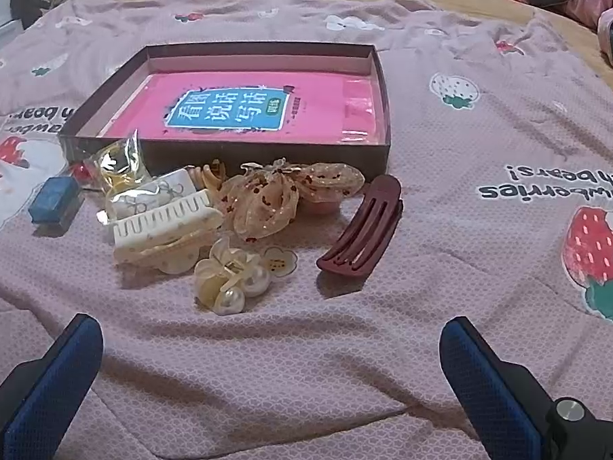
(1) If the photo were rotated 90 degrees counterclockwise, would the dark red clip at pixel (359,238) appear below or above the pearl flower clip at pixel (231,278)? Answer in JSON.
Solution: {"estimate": "above"}
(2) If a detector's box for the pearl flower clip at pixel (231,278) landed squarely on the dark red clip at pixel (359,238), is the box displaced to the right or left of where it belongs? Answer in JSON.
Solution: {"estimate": "right"}
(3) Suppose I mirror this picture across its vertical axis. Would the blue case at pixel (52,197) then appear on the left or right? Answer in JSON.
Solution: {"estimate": "right"}
